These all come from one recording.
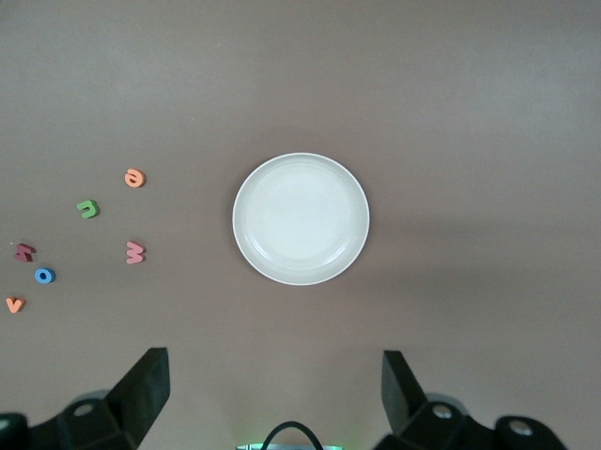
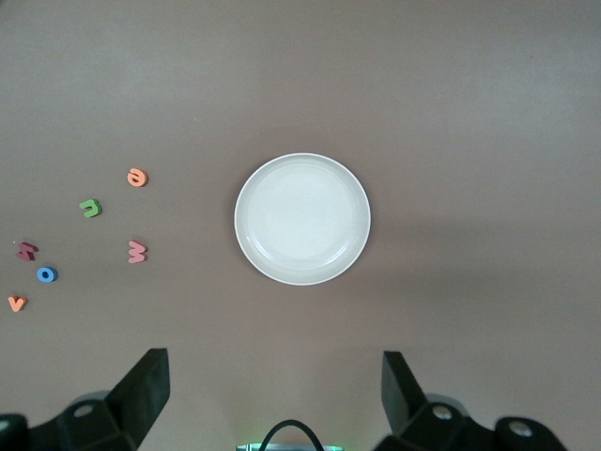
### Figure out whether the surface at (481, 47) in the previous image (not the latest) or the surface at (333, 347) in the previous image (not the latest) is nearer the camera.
the surface at (481, 47) in the previous image (not the latest)

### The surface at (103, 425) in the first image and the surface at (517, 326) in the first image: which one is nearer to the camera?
the surface at (103, 425) in the first image

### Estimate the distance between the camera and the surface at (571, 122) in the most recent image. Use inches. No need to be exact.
approximately 21 inches

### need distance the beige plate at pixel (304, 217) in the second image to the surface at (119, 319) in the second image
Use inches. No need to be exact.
approximately 14 inches

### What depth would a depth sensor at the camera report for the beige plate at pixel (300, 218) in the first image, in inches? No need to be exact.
approximately 22 inches

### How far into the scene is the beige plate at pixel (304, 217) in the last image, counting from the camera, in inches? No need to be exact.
approximately 22 inches

